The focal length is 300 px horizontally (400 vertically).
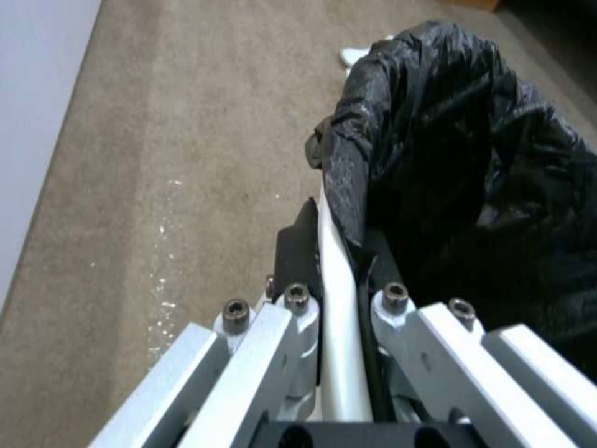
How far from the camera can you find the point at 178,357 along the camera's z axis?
0.073 m

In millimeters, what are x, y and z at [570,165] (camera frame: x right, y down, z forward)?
(159, -25, 176)

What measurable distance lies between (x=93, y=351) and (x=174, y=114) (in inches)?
15.36

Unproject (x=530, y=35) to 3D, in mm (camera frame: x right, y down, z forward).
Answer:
(1015, -616, 1314)

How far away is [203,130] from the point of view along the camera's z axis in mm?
642

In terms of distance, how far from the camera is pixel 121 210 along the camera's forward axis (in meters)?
0.515

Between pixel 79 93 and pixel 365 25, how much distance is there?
33.88 inches

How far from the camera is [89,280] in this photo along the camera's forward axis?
0.448 meters

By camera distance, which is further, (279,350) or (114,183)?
(114,183)

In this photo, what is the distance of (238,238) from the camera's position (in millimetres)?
538

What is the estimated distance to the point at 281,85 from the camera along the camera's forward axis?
77.5cm

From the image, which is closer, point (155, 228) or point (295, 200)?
point (155, 228)

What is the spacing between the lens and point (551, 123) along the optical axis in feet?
0.567

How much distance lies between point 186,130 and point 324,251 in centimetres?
59.8

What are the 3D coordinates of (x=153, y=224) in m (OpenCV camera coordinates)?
(-0.247, 0.001, 0.514)

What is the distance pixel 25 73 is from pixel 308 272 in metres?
0.572

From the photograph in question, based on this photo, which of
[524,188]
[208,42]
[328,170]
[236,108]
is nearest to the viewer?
[328,170]

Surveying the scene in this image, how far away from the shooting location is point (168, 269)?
18.99 inches

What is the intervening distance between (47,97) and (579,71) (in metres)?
1.752

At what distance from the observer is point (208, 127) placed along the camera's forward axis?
651 millimetres

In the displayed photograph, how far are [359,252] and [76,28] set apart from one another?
0.769 m

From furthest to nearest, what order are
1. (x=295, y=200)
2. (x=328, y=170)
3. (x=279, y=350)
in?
1. (x=295, y=200)
2. (x=328, y=170)
3. (x=279, y=350)

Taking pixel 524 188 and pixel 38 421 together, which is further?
pixel 38 421
